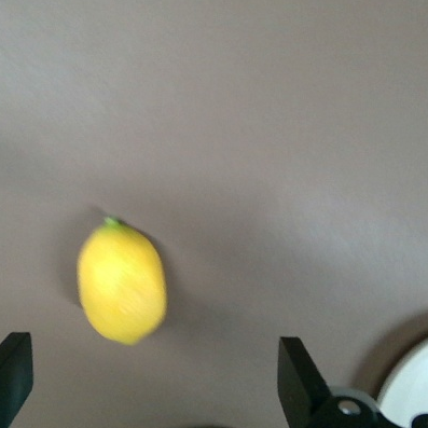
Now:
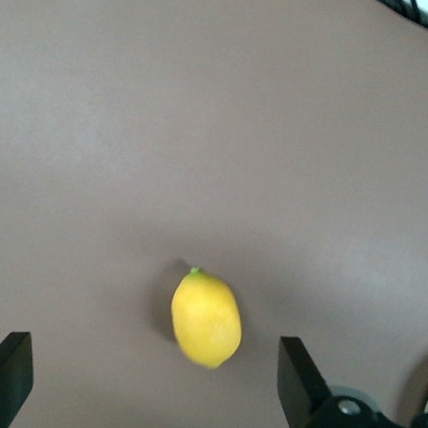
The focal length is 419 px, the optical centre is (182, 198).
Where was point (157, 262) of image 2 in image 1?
[69, 210]
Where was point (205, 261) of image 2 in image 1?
[130, 212]
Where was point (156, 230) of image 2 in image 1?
[68, 169]
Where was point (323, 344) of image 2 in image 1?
[271, 316]
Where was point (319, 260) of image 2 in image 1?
[273, 216]
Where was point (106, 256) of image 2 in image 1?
[2, 200]
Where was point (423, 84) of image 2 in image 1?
[419, 0]
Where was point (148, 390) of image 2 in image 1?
[55, 365]
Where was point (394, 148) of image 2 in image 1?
[375, 81]
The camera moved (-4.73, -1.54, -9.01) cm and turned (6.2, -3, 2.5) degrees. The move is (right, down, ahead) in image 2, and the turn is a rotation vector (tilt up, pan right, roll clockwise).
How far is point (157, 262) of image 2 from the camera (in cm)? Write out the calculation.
In image 1: (69, 210)
Lens distortion: small
Without the rotation = (69, 210) rotated by (-6.2, 3, -2.5) degrees = (93, 260)
Shift in x = 93 − 157 = -64 px
Pixels from centre = 93 − 182 = -89 px
Depth = (focal length × move right − pixels from centre × move ahead) / shift = (419 × (-4.73) − (-89) × (-9.01)) / (-64) = (-1981.87 − 801.89) / (-64) = -2783.76 / (-64) = 43.5 cm
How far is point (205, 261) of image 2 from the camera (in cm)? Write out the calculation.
In image 1: (130, 212)
Lens distortion: small
Without the rotation = (130, 212) rotated by (-6.2, 3, -2.5) degrees = (153, 259)
Shift in x = 153 − 205 = -52 px
Pixels from centre = 153 − 182 = -29 px
Depth = (focal length × move right − pixels from centre × move ahead) / shift = (419 × (-4.73) − (-29) × (-9.01)) / (-52) = (-1981.87 − 261.29) / (-52) = -2243.16 / (-52) = 43.1 cm
